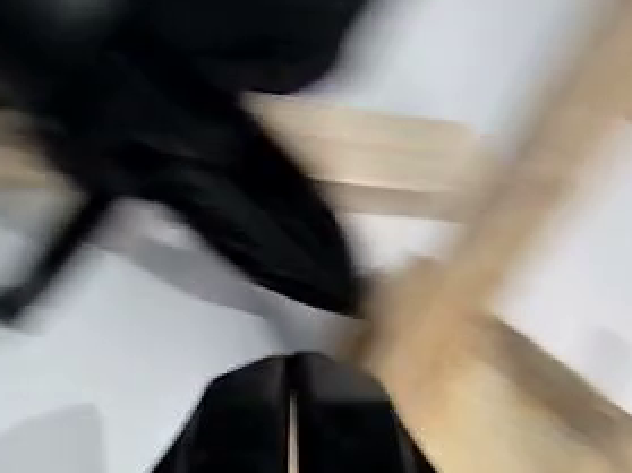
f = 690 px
Less than 6 centimetres between the lens and the leg at pixel x=605, y=69? Answer: No
Depth ordering question: point x=501, y=410 in front of point x=41, y=317 relative to the camera? Answer: No
distance camera point x=141, y=177
A rough figure will do. Answer: ~19 centimetres
